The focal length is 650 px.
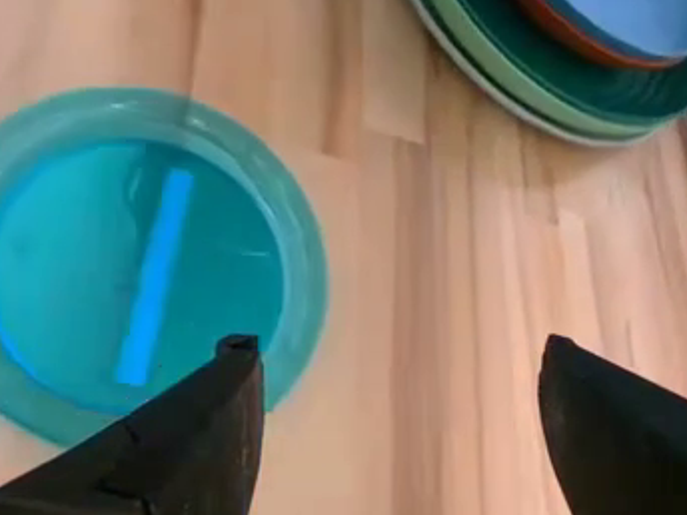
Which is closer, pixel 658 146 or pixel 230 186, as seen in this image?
pixel 230 186

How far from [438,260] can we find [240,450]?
0.26m

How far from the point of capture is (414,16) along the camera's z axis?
1.308 ft

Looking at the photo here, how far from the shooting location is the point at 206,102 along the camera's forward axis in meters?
0.31

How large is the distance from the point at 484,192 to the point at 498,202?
0.035 ft

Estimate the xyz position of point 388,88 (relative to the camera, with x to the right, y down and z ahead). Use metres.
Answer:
(0.026, -0.096, 0.368)

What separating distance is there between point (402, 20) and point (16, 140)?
234 mm

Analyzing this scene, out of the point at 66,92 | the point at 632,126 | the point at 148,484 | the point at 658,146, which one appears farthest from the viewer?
the point at 658,146

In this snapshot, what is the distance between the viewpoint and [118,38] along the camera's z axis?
0.989 feet

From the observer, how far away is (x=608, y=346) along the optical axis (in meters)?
0.38

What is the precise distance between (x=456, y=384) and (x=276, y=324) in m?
0.10

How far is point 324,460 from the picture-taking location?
0.28 metres

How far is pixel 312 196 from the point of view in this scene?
1.049 ft

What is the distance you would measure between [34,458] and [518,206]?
28.2 cm

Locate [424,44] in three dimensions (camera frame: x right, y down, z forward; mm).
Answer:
(50, -130, 393)

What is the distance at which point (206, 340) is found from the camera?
27.1 cm

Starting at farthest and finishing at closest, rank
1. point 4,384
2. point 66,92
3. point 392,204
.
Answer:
point 392,204 > point 66,92 > point 4,384

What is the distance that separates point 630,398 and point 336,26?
326 mm

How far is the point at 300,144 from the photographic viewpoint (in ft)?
1.07

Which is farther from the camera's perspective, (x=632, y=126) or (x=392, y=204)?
(x=632, y=126)

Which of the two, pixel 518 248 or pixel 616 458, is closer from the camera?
pixel 616 458

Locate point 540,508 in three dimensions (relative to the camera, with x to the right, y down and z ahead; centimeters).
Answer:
(9.7, 12.4, 31.8)

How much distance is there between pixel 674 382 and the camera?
1.285ft
